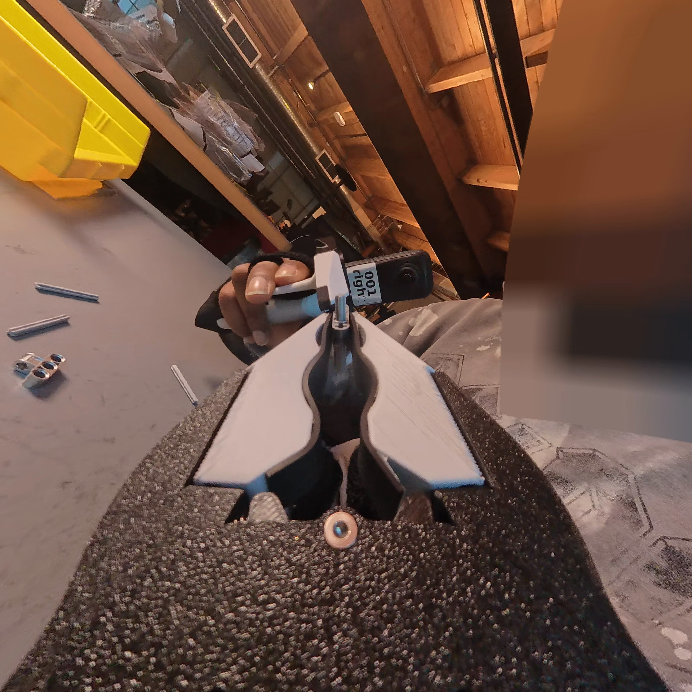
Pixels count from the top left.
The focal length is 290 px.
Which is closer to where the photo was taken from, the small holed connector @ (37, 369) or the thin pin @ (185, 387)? small holed connector
